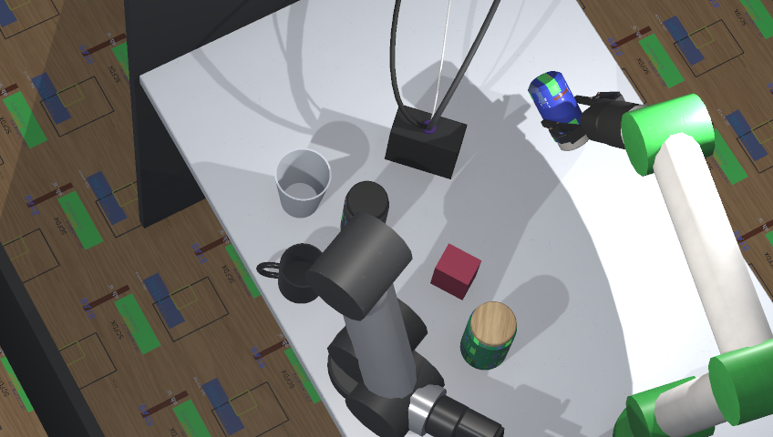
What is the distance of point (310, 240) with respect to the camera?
354.2 cm

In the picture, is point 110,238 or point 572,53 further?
point 110,238

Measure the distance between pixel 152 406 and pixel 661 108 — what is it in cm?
143.9

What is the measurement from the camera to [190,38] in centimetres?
359.9

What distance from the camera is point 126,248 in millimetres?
4275

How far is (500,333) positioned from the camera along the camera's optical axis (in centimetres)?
336.8

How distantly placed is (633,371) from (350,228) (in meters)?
0.647

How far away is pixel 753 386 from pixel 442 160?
0.866 m

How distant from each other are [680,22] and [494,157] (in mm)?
1082

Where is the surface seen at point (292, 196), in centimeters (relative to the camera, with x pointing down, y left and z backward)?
(-3.7, 15.7, -356.3)

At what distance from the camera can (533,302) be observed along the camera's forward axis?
3535mm

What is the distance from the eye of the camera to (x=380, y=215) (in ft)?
11.239

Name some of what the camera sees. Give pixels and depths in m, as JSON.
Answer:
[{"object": "cup", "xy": [302, 181], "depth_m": 3.568}, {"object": "mug", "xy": [293, 272], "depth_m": 3.515}]

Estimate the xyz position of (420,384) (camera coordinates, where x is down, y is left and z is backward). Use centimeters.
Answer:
(25.9, -5.3, -333.3)

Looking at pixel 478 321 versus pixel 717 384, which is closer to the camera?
pixel 717 384

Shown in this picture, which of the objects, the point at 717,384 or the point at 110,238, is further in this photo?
the point at 110,238

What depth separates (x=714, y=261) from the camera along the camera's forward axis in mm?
2971

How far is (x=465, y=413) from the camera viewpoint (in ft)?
10.845
